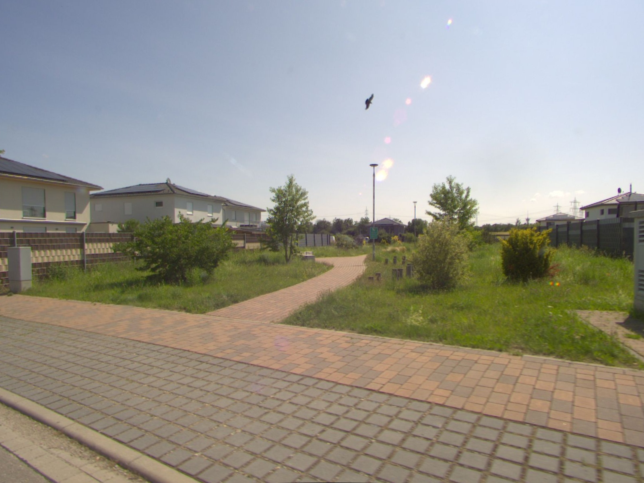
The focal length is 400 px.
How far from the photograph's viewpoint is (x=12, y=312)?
28.1 feet

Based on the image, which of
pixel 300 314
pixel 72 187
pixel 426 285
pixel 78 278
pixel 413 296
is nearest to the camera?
pixel 300 314

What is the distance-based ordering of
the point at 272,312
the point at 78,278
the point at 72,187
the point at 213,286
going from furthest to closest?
1. the point at 72,187
2. the point at 78,278
3. the point at 213,286
4. the point at 272,312

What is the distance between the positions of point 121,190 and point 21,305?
120 feet

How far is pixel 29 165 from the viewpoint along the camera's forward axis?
30.9 metres

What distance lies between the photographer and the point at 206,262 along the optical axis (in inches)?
492

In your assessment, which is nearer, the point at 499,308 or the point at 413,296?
the point at 499,308

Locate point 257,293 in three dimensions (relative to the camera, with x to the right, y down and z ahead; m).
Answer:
(-1.66, 1.30, 10.25)

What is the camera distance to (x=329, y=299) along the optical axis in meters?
8.54

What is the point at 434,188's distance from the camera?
24.5 meters

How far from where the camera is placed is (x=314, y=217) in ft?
71.6

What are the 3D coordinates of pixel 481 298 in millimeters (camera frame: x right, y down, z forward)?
(3417, 1169, 8402)

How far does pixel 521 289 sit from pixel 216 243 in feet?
30.0

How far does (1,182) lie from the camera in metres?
27.0

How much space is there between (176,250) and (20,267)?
4.72m

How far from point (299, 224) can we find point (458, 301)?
14261 millimetres

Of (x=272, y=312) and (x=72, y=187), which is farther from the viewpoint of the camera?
(x=72, y=187)

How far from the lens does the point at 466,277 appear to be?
32.7 ft

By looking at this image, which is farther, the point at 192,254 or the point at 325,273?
the point at 325,273

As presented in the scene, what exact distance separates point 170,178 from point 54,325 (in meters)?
42.8

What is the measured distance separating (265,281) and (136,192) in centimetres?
3424

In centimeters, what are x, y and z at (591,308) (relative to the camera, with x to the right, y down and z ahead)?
(485, 116, 705)

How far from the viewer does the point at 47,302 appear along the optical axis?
985 centimetres
